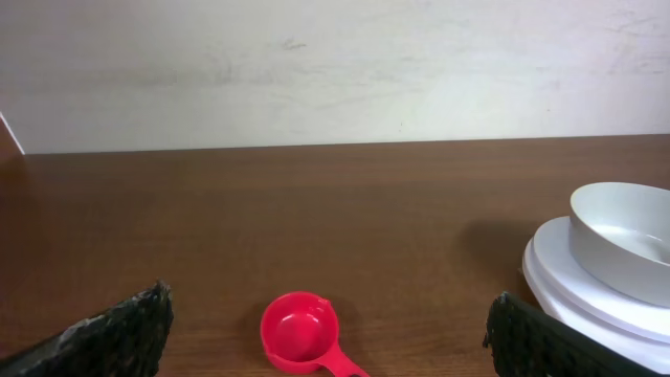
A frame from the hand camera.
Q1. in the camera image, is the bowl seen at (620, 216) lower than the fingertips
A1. no

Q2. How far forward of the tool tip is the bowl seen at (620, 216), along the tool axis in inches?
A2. 8.0 inches

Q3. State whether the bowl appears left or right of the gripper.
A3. right

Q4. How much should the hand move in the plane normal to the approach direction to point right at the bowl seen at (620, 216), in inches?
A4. 10.6 inches to the right, 3.6 inches down

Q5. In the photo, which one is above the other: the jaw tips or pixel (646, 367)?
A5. the jaw tips

